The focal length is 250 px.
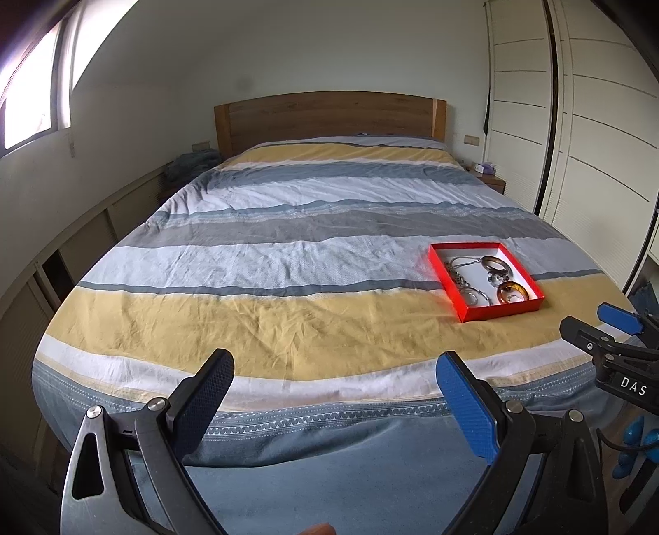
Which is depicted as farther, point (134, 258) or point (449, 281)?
point (134, 258)

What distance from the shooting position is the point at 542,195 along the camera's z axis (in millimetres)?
1294

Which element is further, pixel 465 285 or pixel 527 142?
pixel 527 142

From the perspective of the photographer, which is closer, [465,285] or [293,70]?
[465,285]

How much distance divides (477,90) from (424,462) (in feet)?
8.361

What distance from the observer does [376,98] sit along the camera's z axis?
1572 mm

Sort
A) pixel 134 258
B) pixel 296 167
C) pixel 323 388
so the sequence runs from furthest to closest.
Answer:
1. pixel 296 167
2. pixel 134 258
3. pixel 323 388

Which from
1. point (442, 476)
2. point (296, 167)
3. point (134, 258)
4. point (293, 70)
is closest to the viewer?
point (442, 476)

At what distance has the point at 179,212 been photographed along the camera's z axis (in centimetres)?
82.0

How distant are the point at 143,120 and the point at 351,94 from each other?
5.147 ft

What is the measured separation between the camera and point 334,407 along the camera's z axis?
0.259 m

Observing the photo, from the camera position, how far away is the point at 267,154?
1.433m

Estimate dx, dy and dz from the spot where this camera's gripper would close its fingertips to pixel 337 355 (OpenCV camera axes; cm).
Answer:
(0.4, 7.1, 21.5)

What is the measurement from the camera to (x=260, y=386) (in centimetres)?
30.3

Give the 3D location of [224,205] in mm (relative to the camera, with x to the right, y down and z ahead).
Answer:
(-411, -278, 852)

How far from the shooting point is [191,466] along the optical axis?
0.200 meters

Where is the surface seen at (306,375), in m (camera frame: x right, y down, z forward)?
(-0.038, 0.128, 0.324)

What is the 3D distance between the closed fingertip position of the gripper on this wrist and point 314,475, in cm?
16.8

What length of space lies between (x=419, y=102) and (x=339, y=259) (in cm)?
184.4

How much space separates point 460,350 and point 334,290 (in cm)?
24.3

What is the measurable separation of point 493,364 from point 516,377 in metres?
0.048

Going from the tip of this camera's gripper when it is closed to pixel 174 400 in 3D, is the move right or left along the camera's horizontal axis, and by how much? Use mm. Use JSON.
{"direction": "left", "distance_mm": 56}

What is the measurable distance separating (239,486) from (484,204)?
1.112m

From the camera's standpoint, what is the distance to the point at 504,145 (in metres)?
1.567

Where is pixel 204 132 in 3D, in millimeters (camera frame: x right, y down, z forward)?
(-1086, -1222, 1641)

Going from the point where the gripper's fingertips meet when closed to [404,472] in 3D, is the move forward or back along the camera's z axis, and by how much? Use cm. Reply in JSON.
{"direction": "forward", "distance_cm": 5.6}

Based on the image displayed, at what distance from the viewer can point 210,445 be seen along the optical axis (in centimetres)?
22.0
